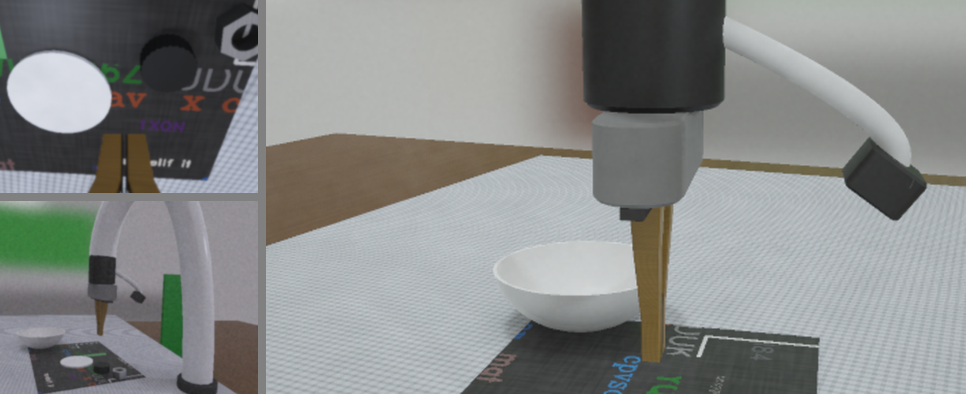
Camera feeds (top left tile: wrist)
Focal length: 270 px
left or right for the nut
right
How far should the hand move laterally to line up with the coaster at (59,92)? (in inches) Digits only. Count left as positive.
+2.1
What's the lateral misalignment of the cap at (167,63) relative to the jaws? (in inches) Digits only. Count left as positive.
-1.2
How much does the wrist need to advance for the fingertips to be even with the cap at (167,63)? (in inches) Digits only.
2.7
How far ahead of the fingertips is the nut, measured along the gripper's pointing direction? (in inches) Digits only.
3.1
How much distance separates the camera from the coaster at (59,92)? (in inches) Digits only.
8.9
